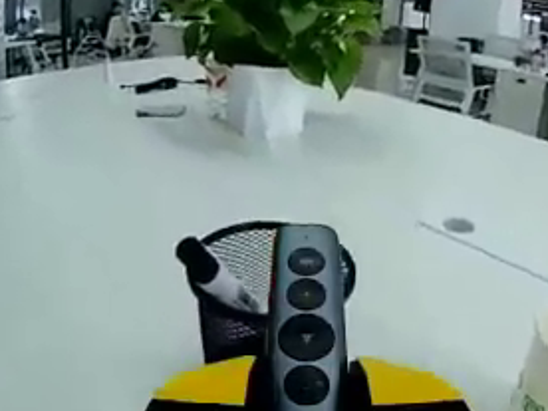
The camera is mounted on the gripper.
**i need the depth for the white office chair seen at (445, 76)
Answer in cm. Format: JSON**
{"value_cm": 311.8}

